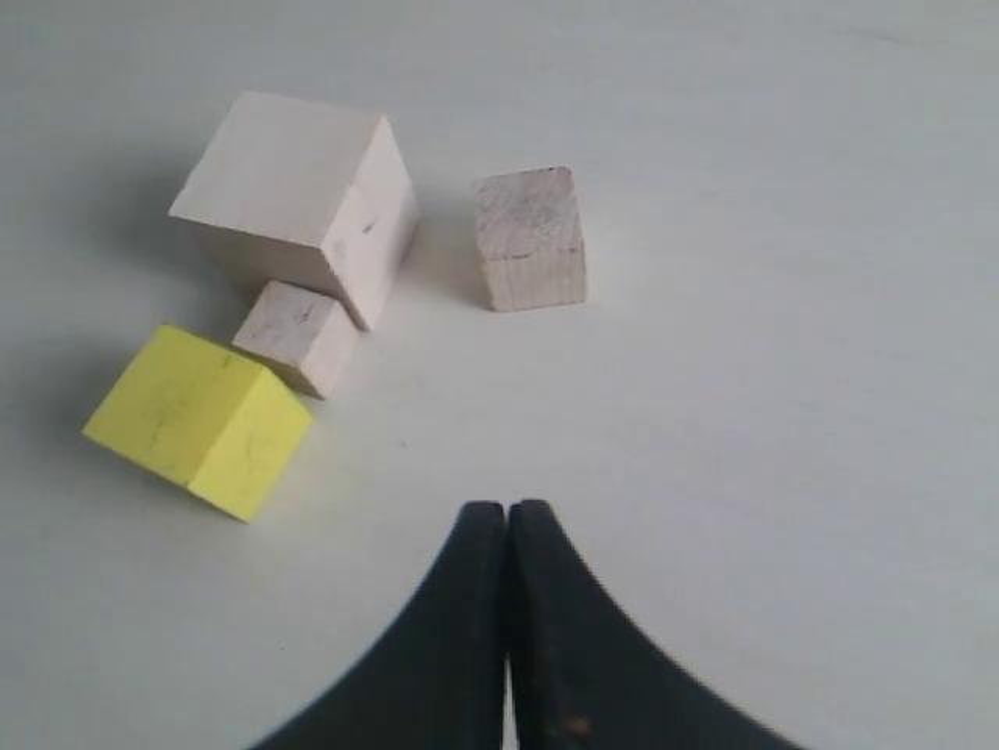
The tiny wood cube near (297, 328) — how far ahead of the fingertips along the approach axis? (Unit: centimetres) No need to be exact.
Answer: 25 cm.
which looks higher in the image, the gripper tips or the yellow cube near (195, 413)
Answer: The yellow cube near (195, 413).
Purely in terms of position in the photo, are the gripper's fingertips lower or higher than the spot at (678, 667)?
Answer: Higher.
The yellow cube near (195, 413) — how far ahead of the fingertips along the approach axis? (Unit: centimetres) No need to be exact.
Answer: 20 cm.
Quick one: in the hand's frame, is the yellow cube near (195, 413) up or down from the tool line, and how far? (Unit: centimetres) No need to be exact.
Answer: Down by 7 cm.
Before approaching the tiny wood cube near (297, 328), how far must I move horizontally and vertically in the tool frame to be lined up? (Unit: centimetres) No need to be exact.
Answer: Left by 9 cm; down by 5 cm.
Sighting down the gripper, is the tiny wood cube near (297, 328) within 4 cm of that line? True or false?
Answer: False.
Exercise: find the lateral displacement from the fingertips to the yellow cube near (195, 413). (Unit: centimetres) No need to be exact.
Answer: Left by 13 cm.
